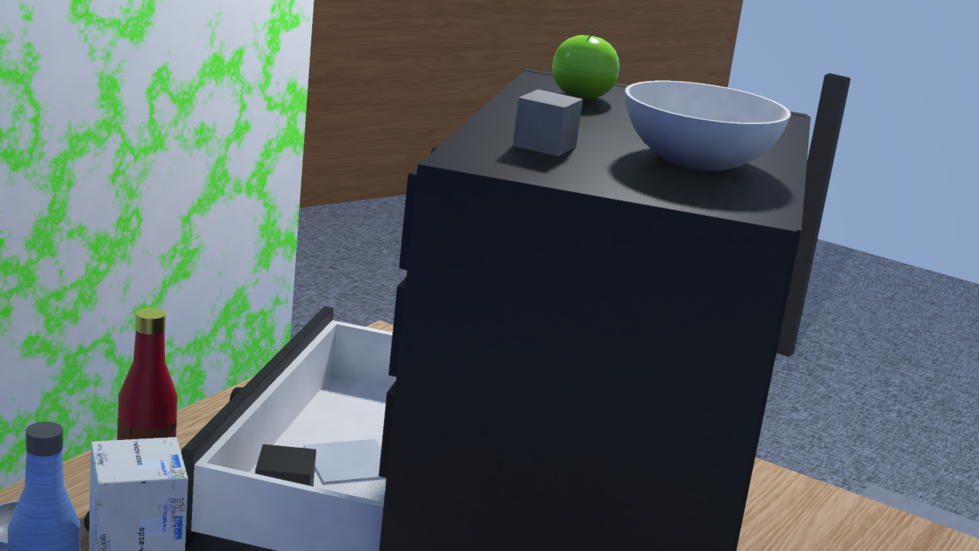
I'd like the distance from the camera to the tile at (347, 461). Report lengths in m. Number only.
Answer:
1.43
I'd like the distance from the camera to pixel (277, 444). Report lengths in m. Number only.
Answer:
1.45
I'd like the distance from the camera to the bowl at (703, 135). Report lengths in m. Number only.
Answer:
1.14
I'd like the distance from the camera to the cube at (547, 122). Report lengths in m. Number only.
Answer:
1.17
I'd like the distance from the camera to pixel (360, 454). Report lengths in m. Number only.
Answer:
1.45
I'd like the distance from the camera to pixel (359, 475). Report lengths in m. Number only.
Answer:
1.41
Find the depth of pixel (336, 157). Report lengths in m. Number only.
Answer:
5.34
